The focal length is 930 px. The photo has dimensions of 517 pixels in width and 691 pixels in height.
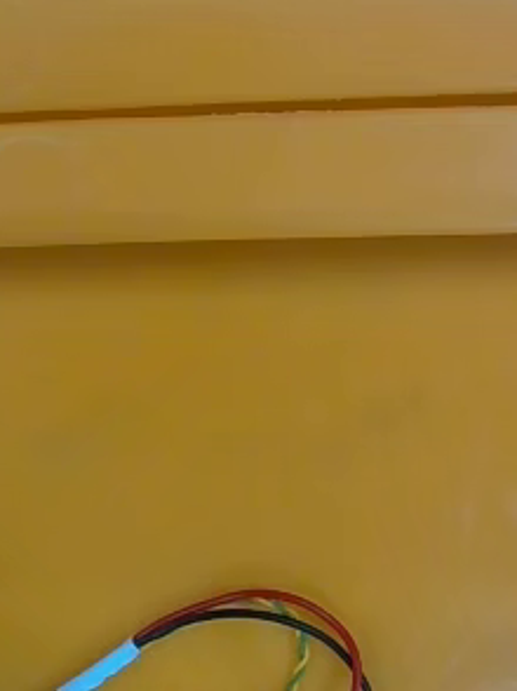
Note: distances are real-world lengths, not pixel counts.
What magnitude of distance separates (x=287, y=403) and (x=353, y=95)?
0.09m

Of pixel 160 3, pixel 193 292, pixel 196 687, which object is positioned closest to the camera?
pixel 160 3

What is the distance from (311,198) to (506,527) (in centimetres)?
11.1

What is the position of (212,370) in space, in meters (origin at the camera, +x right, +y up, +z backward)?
(-0.009, -0.005, -0.192)

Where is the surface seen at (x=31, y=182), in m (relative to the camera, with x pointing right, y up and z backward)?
(-0.028, 0.020, -0.119)

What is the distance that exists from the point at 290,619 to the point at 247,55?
5.09 inches

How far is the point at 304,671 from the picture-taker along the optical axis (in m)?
0.21

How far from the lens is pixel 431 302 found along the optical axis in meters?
0.19

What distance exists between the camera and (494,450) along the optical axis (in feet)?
0.66

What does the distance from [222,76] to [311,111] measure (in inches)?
0.46

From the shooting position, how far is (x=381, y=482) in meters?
0.20

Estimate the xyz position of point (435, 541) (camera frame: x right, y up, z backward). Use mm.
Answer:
(39, -43, -203)

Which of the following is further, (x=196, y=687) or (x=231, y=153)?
(x=196, y=687)

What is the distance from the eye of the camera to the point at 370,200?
0.12m

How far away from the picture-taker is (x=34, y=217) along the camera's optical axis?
12.0 centimetres

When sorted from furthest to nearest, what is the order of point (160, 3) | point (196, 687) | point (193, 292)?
point (196, 687)
point (193, 292)
point (160, 3)

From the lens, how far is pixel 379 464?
199mm

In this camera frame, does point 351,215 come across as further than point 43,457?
No

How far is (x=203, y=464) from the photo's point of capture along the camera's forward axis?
0.643 feet

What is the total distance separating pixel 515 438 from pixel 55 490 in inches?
3.84

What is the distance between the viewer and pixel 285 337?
0.627ft

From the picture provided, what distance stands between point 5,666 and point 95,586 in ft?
0.10
